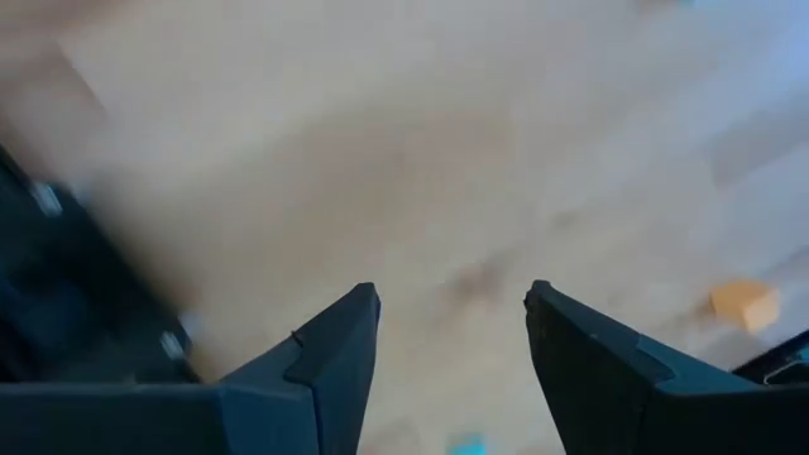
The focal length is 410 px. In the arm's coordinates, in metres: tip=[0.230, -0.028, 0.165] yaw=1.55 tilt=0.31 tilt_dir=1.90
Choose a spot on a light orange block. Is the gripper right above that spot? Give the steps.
Light orange block: at (742, 298)
Spot straight below the gripper: (349, 202)
Error right in the picture ≈ 0.322 m
Error up in the picture ≈ -0.092 m
Picture right, in the arm's axes = (cos(yaw), sin(yaw)) = (cos(1.55), sin(1.55)) = (0.021, 1.000)
Picture up, in the arm's axes = (-sin(yaw), cos(yaw)) = (-1.000, 0.021)
Move = error right × picture right + error up × picture up = 0.322 × (0.021, 1.000) + (-0.092) × (-1.000, 0.021) = (0.099, 0.320) m
Goal = tip + move = (0.230, -0.028) + (0.099, 0.320) = (0.329, 0.292) m
Distance to move = √(0.099² + 0.320²) = 0.335 m
Lined up (within 0.02 m)? 0.335 ≥ 0.02, so no
